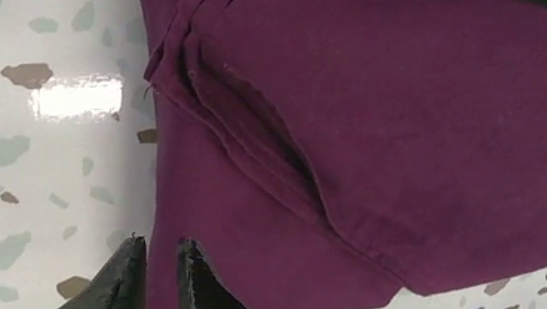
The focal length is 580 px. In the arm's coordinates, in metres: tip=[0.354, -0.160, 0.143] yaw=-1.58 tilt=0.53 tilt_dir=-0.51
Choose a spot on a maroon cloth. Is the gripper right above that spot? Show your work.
Maroon cloth: pixel (378, 128)
Where the gripper would land: (96, 101)
Gap right in the picture ≈ 0.114 m
Gap up in the picture ≈ -0.006 m
Picture right, in the arm's axes = (cos(yaw), sin(yaw)) = (cos(-1.58), sin(-1.58)) = (-0.009, -1.000)
Picture up, in the arm's axes = (-sin(yaw), cos(yaw)) = (1.000, -0.009)
Move = gap right * picture right + gap up * picture up = 0.114 * (-0.009, -1.000) + (-0.006) * (1.000, -0.009) = (-0.007, -0.114) m
New position = tip + move = (0.354, -0.160) + (-0.007, -0.114) = (0.347, -0.274) m
Length of the move = sqrt((-0.007)^2 + (-0.114)^2) = 0.114 m
Lined up (within 0.02 m)? 0.114 >= 0.02, so no
